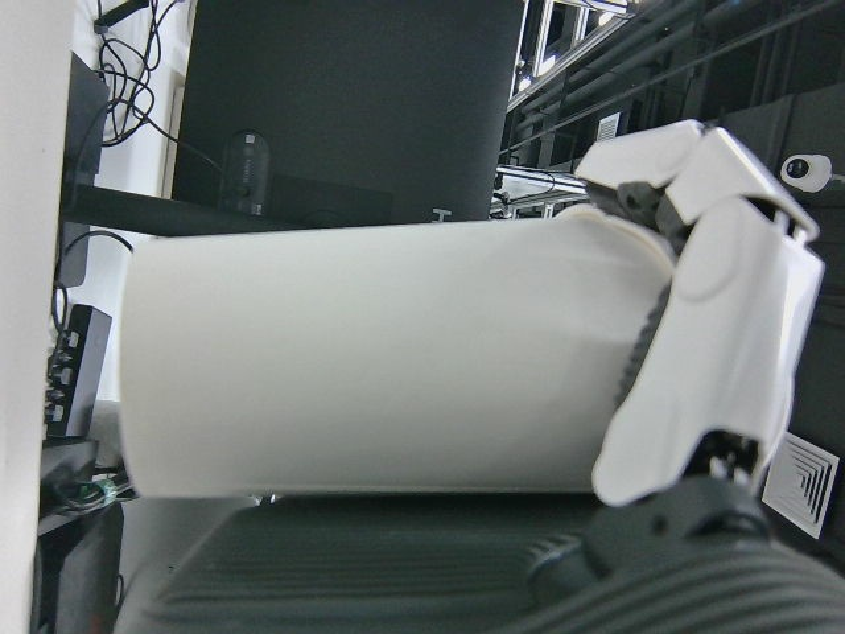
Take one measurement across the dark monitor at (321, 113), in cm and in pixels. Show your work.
Real size ≈ 31.5 cm
Edges: (182, 113), (503, 113)
Apparent size = 503 - 182 = 321 px
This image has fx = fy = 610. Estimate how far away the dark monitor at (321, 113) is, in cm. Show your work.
Depth = focal length * real size / apparent size = 610 * 31.5 / 321 = 59.9 cm
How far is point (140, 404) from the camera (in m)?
0.120
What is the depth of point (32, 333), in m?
0.405
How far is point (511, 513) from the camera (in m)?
0.109
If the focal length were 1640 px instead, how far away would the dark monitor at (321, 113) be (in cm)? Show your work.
Depth = focal length * real size / apparent size = 1640 * 31.5 / 321 = 160.9 cm
